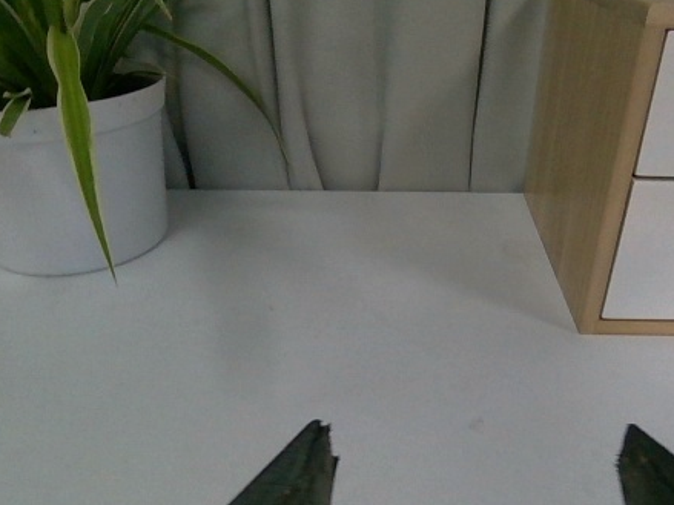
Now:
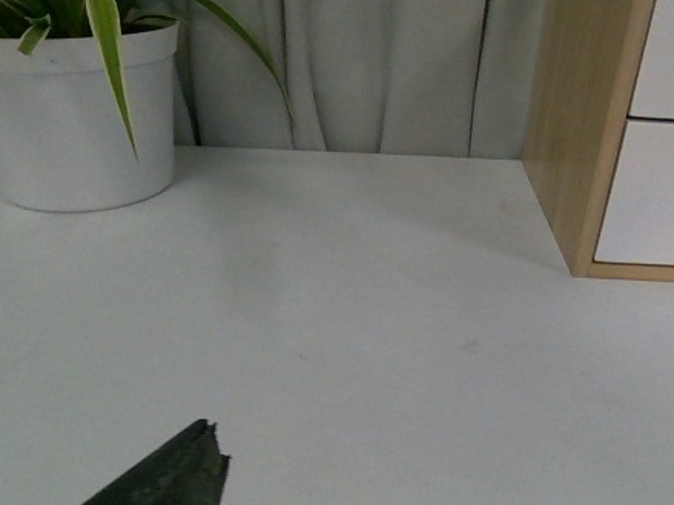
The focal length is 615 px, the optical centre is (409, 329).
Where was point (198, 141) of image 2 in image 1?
[192, 184]
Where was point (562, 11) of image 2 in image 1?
[561, 50]
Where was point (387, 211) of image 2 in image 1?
[386, 259]
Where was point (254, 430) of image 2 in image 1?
out of view
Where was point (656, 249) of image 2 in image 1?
[666, 304]
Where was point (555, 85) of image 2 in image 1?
[555, 125]
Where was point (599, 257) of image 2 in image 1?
[607, 314]
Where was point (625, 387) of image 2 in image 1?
hidden
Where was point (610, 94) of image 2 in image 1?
[615, 151]
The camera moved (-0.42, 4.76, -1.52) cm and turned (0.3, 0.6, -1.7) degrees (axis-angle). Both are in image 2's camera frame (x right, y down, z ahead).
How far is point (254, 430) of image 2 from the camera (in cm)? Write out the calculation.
In image 1: out of view, so can't triangulate
Depth by eye ≈ 30.6 cm
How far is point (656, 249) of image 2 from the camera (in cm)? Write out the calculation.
In image 1: (666, 304)
Lens distortion: small
Without the rotation = (666, 304) rotated by (-0.3, -0.6, 1.7) degrees = (659, 315)
Disparity in y = 315 - 249 = 66 px
Pixels from centre = 315 - 329 = -14 px
Depth = (focal length × move down - pixels from centre × move ahead) / disparity = (615 × 4.76 - (-14) × (-1.52)) / 66 = (2927.4 - 21.28) / 66 = 2906.12 / 66 = 44.0 cm
